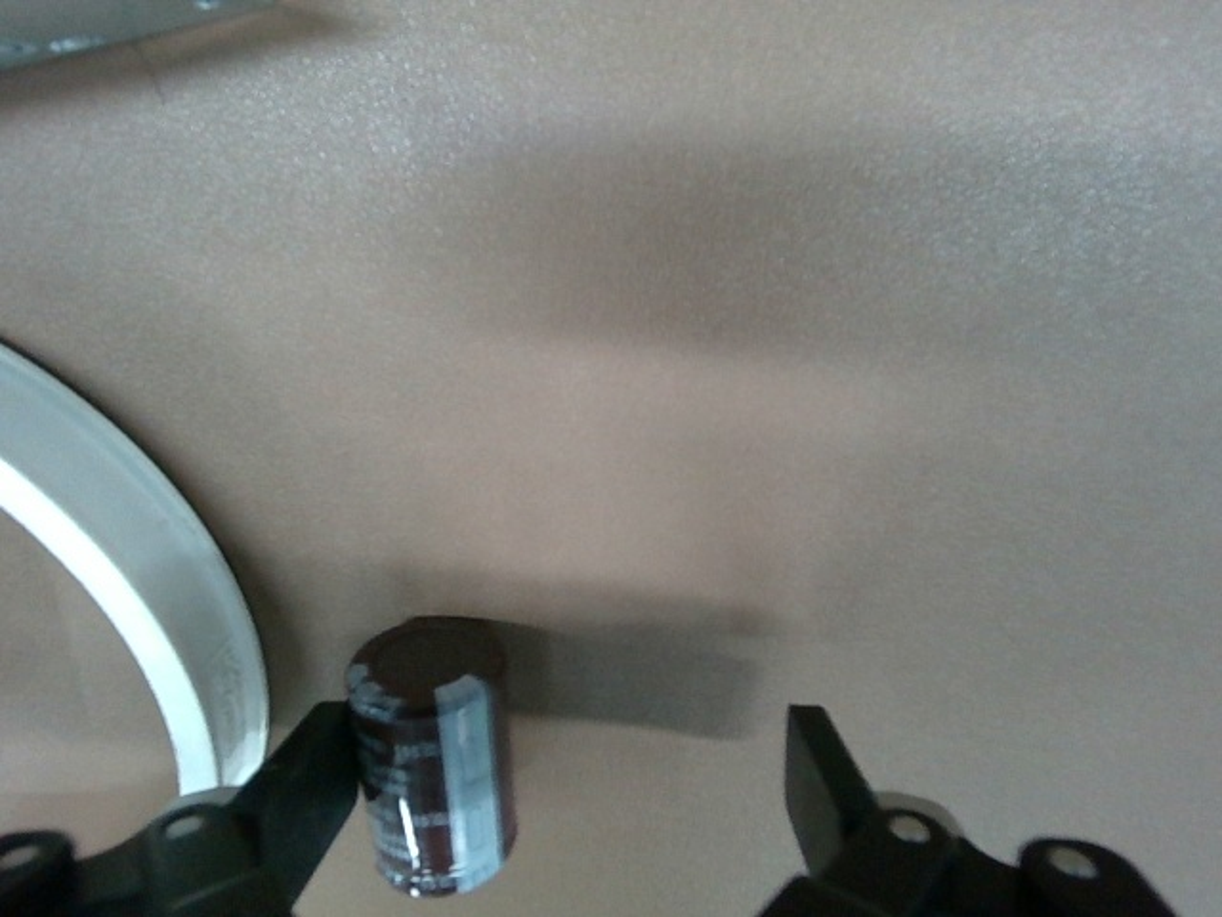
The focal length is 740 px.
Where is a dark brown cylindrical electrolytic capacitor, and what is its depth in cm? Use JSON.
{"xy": [426, 682], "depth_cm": 13.5}
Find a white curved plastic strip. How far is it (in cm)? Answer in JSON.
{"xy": [79, 482], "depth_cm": 12.6}
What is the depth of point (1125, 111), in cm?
11.6
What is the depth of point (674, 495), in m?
0.142
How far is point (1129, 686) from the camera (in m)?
0.157
